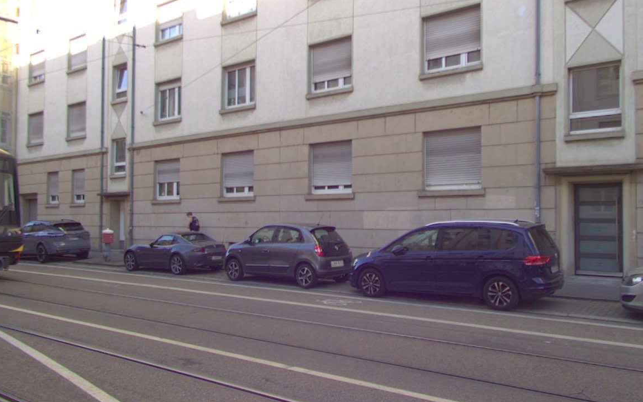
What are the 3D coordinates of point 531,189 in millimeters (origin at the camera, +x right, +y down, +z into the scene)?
(5213, -274, 13945)

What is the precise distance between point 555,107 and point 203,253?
1022 centimetres

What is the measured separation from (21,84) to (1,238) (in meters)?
21.2

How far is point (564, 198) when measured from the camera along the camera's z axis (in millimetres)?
13547

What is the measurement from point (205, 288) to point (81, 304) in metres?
3.65

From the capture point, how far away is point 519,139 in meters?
14.1

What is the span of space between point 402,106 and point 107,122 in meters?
15.4

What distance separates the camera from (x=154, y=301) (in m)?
10.6

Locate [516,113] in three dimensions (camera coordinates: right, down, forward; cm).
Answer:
(494, -214, 1424)

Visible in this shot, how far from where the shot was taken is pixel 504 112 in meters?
14.4

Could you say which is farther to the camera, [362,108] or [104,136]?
[104,136]

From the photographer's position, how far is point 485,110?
1470 cm

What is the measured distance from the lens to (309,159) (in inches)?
719

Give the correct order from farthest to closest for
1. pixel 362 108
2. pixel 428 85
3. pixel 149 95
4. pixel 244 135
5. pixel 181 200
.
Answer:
pixel 149 95 > pixel 181 200 > pixel 244 135 > pixel 362 108 > pixel 428 85

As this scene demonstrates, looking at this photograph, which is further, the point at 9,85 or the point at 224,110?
the point at 9,85

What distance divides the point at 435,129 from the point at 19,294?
11.0 m

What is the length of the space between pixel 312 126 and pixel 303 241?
5615 mm

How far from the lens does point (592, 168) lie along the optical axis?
1281 cm

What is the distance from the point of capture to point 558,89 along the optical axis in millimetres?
13653

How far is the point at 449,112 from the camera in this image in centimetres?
1532

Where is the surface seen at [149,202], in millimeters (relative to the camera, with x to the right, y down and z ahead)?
(-7256, 70, 23217)

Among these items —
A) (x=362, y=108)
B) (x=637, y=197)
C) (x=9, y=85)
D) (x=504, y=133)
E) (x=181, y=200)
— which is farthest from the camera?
(x=9, y=85)
